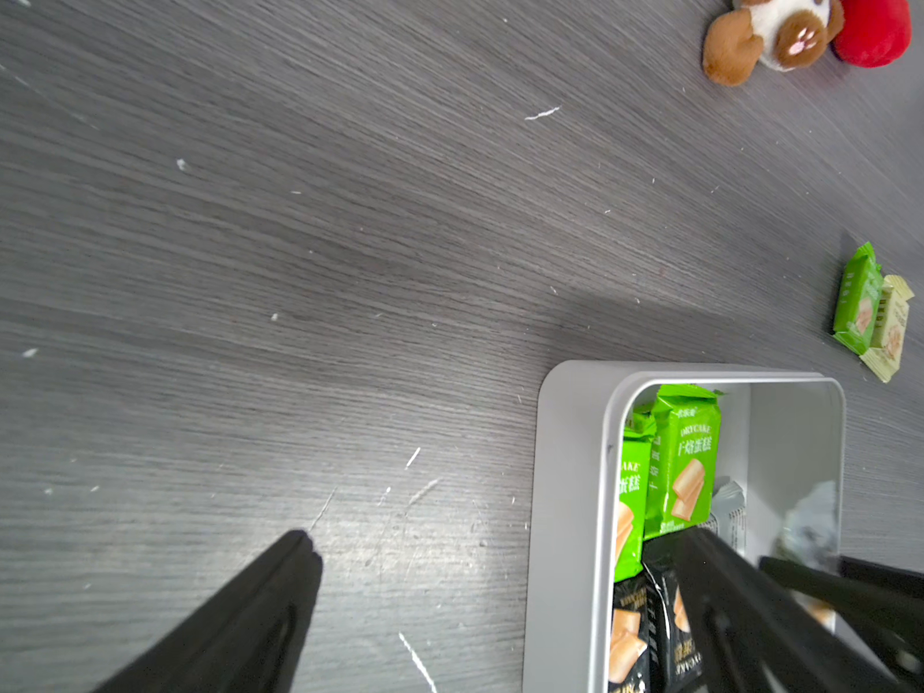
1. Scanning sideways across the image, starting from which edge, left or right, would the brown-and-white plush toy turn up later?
left
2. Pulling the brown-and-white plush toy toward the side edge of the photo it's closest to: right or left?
right
